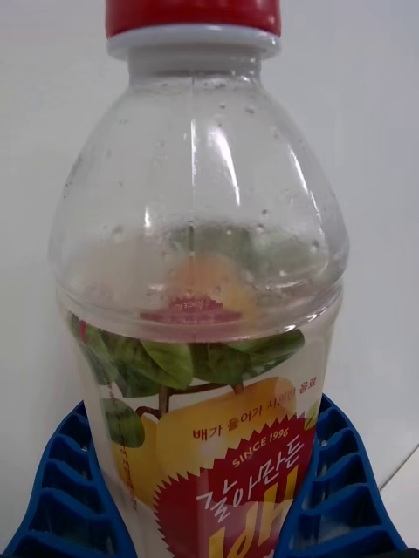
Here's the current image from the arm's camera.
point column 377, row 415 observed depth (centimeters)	44.2
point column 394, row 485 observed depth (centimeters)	53.5
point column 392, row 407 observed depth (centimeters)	46.4
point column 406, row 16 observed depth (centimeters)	26.7
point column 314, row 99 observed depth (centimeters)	23.6
